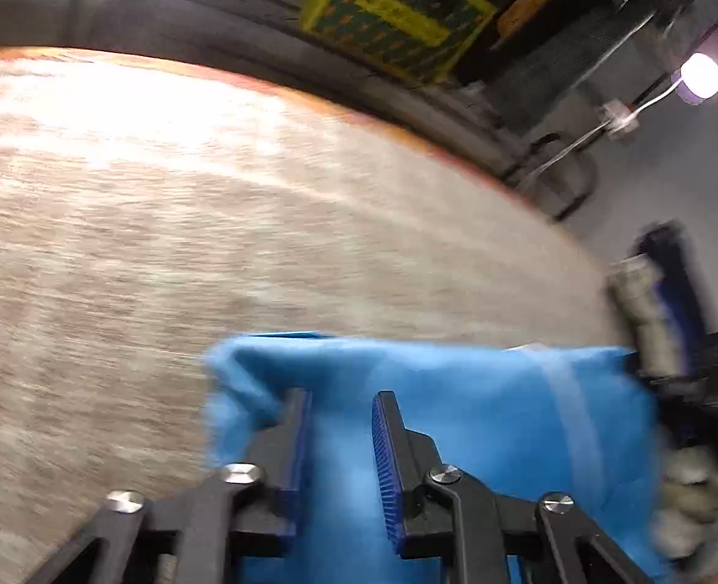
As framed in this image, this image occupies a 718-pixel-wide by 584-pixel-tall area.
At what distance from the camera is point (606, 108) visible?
862 millimetres

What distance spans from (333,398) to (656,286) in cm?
55.1

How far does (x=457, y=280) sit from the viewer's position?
259 millimetres

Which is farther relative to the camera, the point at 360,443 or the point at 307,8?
the point at 307,8

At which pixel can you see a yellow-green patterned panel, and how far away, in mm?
[388,20], 657 mm

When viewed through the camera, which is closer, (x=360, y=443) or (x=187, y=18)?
(x=360, y=443)

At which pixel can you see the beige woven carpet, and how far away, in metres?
(87, 235), 0.139 metres

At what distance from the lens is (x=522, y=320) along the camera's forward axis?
279mm

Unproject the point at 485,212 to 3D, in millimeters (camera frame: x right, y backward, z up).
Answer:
(123, -351, 78)

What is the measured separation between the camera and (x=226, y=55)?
731mm

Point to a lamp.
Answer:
[699, 79]

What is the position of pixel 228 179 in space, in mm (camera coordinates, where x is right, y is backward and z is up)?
(-74, -203, 65)

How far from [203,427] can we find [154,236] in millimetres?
92

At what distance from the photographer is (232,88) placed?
0.258 meters

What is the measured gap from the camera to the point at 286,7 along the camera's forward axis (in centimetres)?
68.8

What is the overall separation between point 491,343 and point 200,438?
0.612 ft

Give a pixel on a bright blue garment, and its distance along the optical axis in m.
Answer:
(463, 409), 0.158 m

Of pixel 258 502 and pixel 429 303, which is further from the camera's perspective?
pixel 429 303

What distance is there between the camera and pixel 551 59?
2.135ft

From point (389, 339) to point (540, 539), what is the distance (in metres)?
0.137

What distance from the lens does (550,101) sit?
69.5 cm
